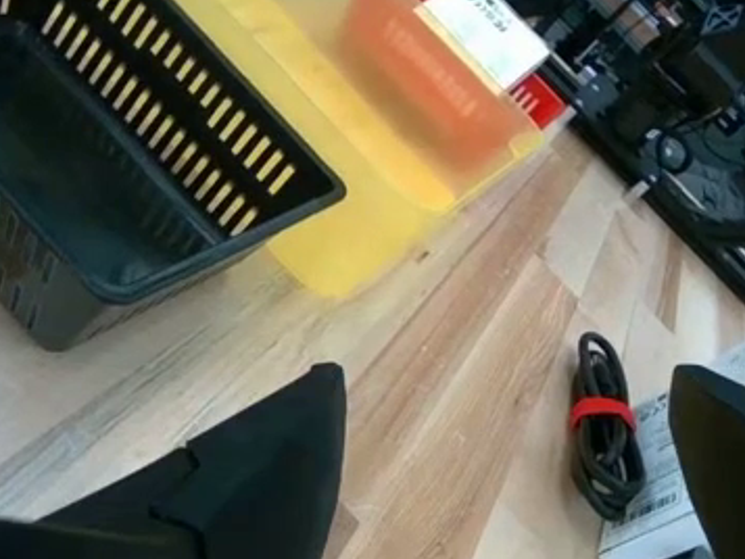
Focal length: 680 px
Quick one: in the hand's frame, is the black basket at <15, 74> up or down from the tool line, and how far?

The gripper should go 4.2 cm up.

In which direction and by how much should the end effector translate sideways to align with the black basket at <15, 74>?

Just about 18.0 cm left.

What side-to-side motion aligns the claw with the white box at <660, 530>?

Just about 7.8 cm right.

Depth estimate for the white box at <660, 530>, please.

Approximately 28.9 cm.

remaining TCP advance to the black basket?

Roughly 17.3 cm ahead of the tips.

